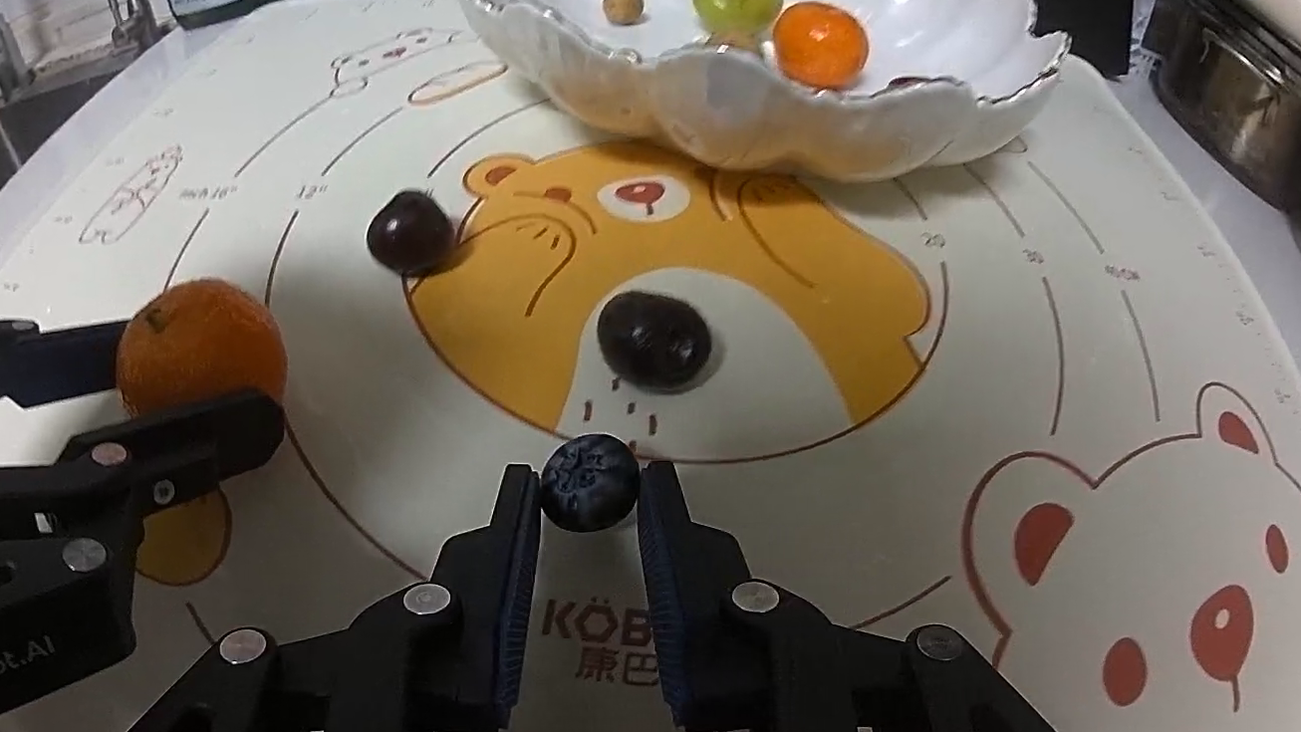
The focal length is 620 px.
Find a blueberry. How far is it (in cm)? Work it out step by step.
Location: (591, 477)
Edge pixels: (589, 434), (589, 531)
Size in pixels = 531 - 434 = 97 px
Real size: about 2.0 cm
Depth = focal length * real size / size in pixels = 620 * 2.0 / 97 = 12.8 cm
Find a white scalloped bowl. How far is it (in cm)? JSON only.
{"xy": [939, 23], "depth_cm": 27.1}
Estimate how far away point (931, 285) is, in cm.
18.7
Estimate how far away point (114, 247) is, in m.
0.214
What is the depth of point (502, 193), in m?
0.222
